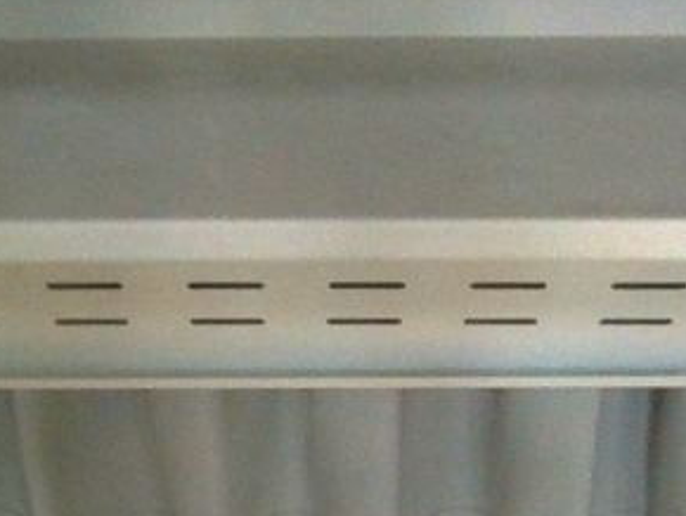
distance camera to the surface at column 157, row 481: 79 cm
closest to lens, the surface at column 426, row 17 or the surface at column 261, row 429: The surface at column 426, row 17
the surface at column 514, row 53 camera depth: 59 cm
